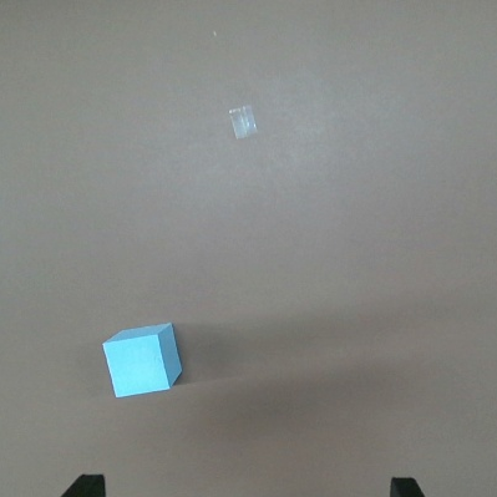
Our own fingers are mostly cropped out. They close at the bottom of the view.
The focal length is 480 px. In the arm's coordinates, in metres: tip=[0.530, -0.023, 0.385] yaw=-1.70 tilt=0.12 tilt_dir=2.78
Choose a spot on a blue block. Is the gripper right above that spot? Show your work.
Blue block: pixel (142, 355)
Where the gripper would land: (280, 289)
Offset right in the image ~ -0.142 m
Offset up in the image ~ -0.057 m
Image right, in the arm's axes = (cos(yaw), sin(yaw)) = (cos(-1.70), sin(-1.70)) = (-0.129, -0.992)
Image up, in the arm's axes = (-sin(yaw), cos(yaw)) = (0.992, -0.129)
Move = offset right * image right + offset up * image up = -0.142 * (-0.129, -0.992) + (-0.057) * (0.992, -0.129) = (-0.038, 0.148) m
Target = tip + move = (0.530, -0.023) + (-0.038, 0.148) = (0.492, 0.125) m
Length of the move = sqrt((-0.038)**2 + 0.148**2) = 0.153 m
Lined up (within 0.02 m)? 0.153 >= 0.02, so no
